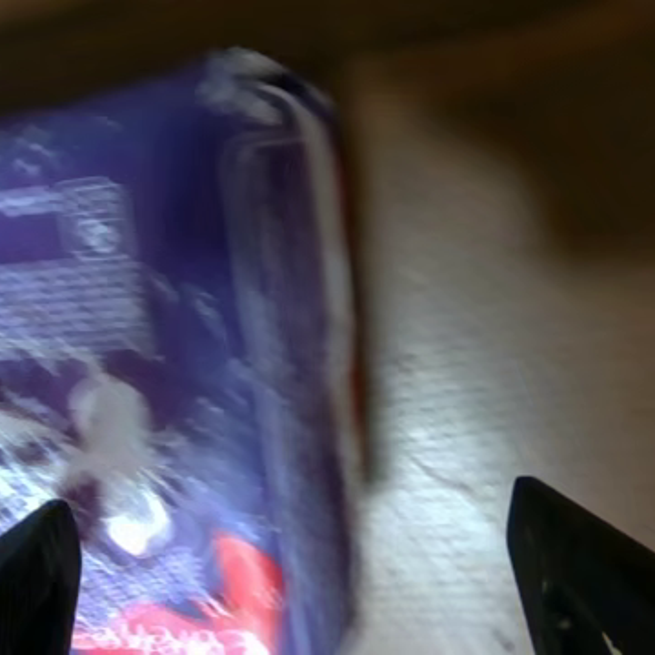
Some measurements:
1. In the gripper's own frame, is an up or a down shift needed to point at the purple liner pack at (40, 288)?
up
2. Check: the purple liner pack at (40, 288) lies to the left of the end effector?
Yes.
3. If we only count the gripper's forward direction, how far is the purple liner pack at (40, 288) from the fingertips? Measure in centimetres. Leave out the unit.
3.8
